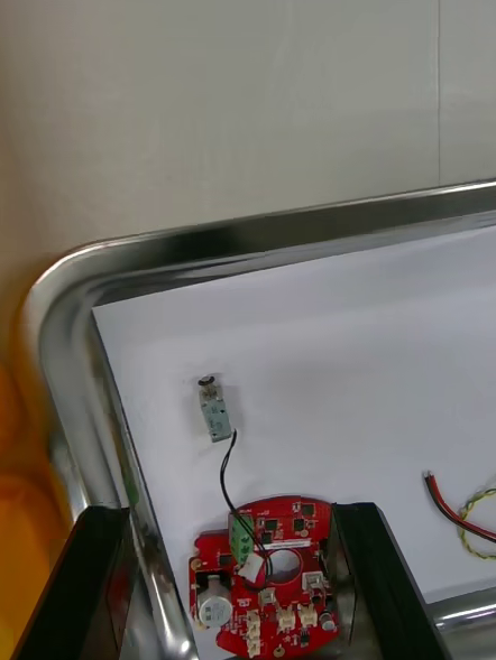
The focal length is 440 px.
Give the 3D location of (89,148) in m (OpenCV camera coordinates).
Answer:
(-0.058, -0.066, 0.156)

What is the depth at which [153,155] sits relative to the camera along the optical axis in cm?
16.0

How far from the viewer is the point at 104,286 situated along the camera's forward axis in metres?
0.158

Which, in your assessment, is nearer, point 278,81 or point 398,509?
point 278,81

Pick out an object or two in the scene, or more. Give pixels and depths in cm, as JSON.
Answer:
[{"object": "board", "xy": [264, 576], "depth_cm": 22.3}]

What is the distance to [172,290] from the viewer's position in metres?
0.175

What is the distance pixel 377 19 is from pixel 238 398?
0.157 metres

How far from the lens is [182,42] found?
14.9 centimetres

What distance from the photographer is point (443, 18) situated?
159 mm

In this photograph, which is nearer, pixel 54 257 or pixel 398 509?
pixel 54 257

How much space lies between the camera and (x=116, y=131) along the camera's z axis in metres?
0.156

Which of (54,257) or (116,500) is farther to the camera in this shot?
(116,500)

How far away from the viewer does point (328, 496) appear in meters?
0.221

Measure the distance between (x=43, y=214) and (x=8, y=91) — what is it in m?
0.043

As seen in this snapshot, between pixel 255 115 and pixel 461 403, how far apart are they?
0.528ft

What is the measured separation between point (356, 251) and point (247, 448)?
10.0 cm

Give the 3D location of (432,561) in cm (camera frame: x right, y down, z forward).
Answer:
(10.1, 12.7, 24.6)

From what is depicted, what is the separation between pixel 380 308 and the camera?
0.628ft
